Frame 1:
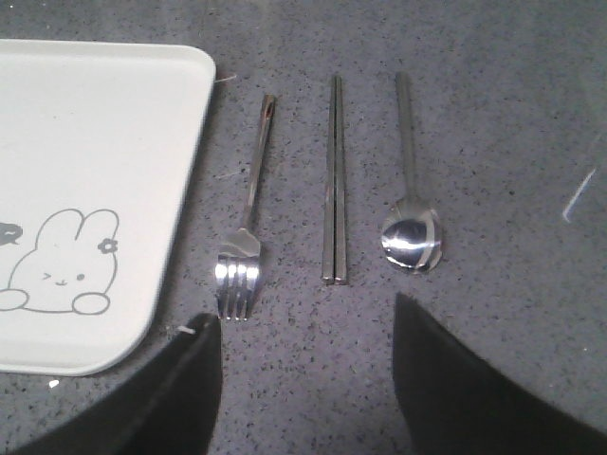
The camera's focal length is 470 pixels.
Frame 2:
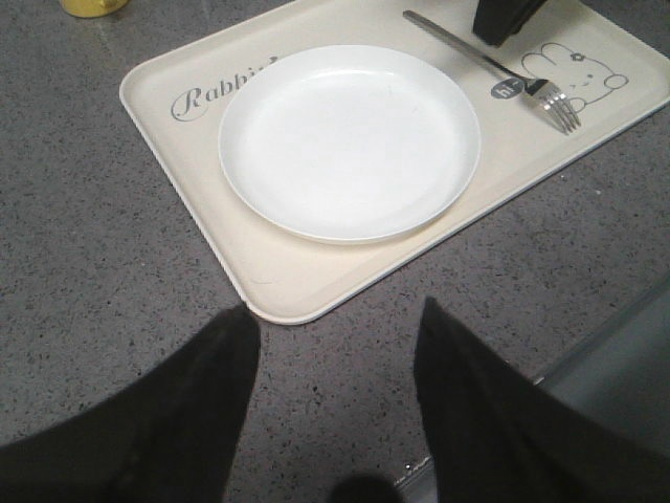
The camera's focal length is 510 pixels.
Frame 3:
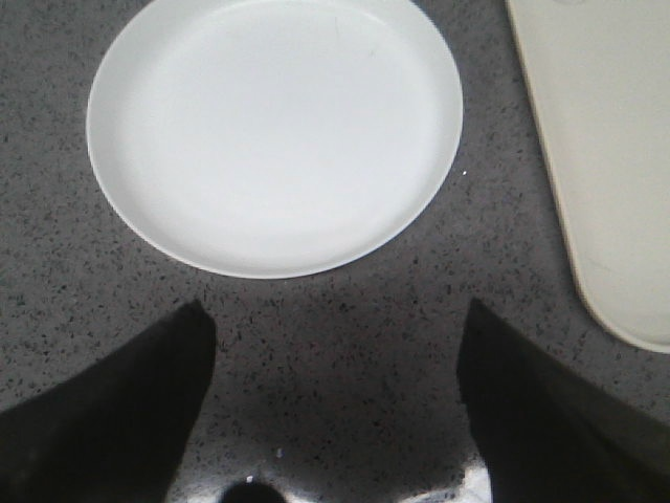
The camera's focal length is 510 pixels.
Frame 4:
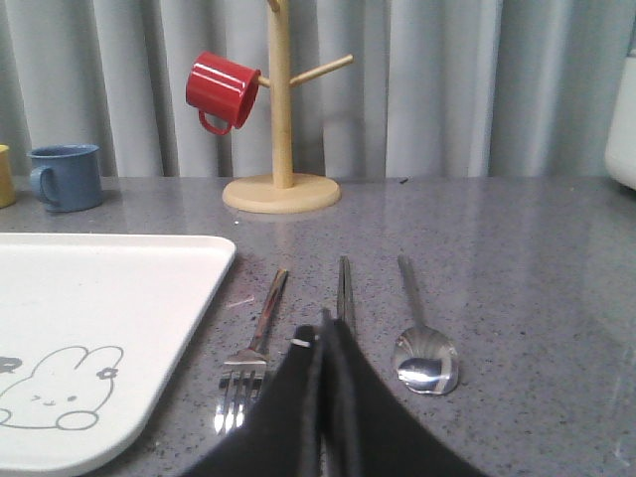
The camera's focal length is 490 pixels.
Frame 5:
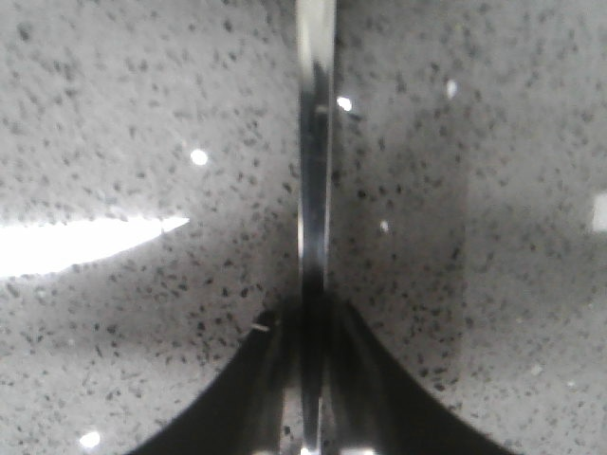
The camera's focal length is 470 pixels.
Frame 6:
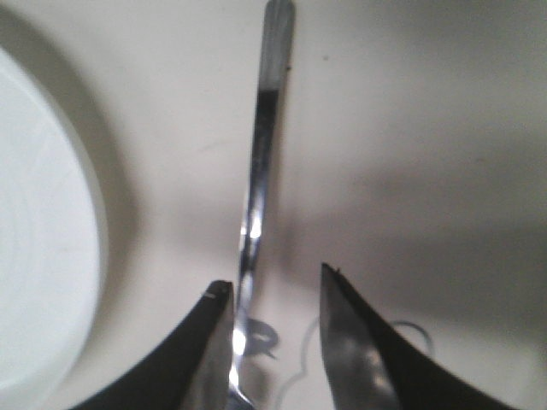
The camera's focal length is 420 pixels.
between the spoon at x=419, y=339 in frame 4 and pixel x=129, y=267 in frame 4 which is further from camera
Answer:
pixel x=129, y=267 in frame 4
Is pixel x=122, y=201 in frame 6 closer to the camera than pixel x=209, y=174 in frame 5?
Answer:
no
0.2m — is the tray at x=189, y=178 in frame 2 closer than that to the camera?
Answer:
no
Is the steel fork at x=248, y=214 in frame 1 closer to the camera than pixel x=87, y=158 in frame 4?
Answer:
yes
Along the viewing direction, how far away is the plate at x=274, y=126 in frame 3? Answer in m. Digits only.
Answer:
0.268
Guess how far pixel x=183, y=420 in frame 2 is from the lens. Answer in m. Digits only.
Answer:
0.081
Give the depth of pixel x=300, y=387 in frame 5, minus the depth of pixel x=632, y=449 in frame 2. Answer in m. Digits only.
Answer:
0.057
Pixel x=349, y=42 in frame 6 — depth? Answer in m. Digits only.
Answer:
0.141
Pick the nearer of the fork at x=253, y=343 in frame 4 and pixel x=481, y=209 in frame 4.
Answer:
fork at x=253, y=343 in frame 4
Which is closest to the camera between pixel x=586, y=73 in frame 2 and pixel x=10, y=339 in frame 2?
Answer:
pixel x=10, y=339 in frame 2
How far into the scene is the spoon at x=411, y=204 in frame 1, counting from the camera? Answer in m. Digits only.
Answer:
0.300
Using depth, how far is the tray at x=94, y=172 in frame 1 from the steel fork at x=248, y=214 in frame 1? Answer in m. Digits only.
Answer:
0.112
